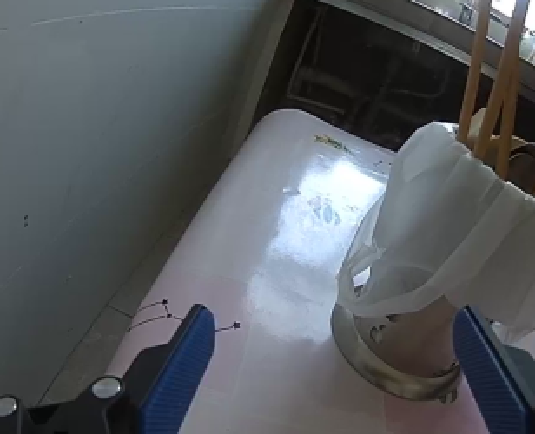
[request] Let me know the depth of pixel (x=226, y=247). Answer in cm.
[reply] 32.2 centimetres
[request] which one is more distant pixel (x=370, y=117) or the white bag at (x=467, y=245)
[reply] pixel (x=370, y=117)
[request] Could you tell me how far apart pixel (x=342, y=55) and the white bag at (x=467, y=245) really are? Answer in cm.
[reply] 158.6 centimetres
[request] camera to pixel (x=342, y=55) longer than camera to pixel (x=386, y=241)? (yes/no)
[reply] yes
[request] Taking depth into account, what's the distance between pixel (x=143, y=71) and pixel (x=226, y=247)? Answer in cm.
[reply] 39.5 centimetres
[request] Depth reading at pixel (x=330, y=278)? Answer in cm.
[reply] 32.6 centimetres
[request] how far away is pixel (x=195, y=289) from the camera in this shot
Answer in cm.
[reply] 27.3 centimetres
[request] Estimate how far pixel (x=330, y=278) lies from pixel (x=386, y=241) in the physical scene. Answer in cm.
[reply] 12.5 centimetres
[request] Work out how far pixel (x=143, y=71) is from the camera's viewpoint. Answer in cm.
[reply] 57.0 centimetres
